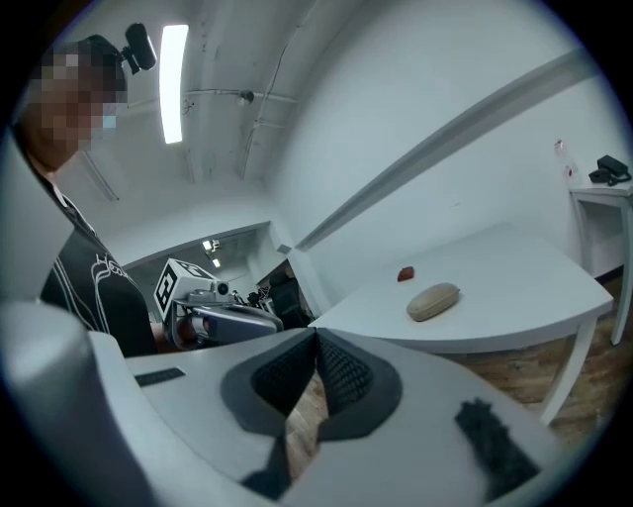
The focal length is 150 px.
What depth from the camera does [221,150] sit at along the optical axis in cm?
175.7

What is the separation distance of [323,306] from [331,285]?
1.616 feet

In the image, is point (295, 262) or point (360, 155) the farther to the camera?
point (295, 262)

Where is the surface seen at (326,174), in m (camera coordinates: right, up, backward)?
(0.099, 0.827, -1.472)

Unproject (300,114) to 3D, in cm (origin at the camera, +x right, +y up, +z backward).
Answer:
(-20.7, 165.5, -140.0)

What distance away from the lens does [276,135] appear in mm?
1820

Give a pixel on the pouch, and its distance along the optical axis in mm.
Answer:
[406,273], 755 mm

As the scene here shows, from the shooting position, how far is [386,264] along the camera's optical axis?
1.369m

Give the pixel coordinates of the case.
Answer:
[433, 301]

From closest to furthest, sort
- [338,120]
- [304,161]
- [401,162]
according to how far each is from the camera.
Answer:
1. [401,162]
2. [338,120]
3. [304,161]

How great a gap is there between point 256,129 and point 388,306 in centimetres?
230.3

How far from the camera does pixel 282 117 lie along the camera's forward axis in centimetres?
153.0

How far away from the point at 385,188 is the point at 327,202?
0.636 m

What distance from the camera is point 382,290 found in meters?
0.779

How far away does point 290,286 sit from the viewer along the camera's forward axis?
1765mm

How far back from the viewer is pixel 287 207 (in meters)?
2.256

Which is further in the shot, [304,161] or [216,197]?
[216,197]

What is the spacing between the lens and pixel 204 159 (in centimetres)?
173.5

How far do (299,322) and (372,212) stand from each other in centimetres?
147.8
